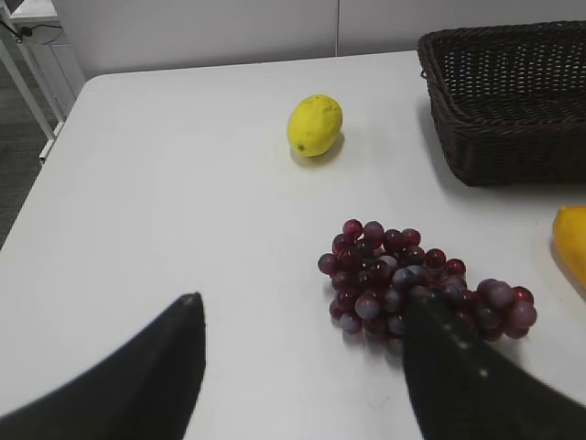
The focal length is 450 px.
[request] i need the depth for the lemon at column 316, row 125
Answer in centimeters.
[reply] Around 46.0 centimeters
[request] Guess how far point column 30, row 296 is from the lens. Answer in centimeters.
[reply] Around 40.3 centimeters
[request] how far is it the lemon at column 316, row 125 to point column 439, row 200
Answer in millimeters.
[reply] Around 143 millimeters
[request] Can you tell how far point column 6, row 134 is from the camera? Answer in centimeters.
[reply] Around 176.0 centimeters
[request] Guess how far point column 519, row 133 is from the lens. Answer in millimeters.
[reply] Around 369 millimeters
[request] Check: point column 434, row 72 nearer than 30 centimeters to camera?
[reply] Nope
